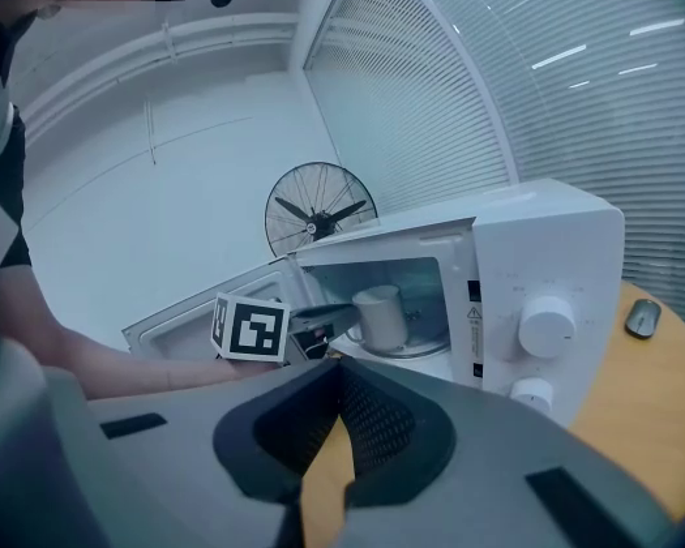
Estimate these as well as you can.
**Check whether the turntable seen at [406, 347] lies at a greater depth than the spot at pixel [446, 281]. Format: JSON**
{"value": true}

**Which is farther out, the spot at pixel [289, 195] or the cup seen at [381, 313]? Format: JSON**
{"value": "spot at pixel [289, 195]"}

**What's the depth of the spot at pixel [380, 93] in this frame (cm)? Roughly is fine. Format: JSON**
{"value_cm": 76}

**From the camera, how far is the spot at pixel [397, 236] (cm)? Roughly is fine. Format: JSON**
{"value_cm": 20}

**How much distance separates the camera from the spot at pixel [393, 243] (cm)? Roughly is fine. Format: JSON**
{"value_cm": 21}

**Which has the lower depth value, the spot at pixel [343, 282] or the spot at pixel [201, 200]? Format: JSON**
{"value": "spot at pixel [343, 282]"}

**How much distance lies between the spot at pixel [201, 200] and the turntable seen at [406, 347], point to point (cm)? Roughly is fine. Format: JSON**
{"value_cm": 162}

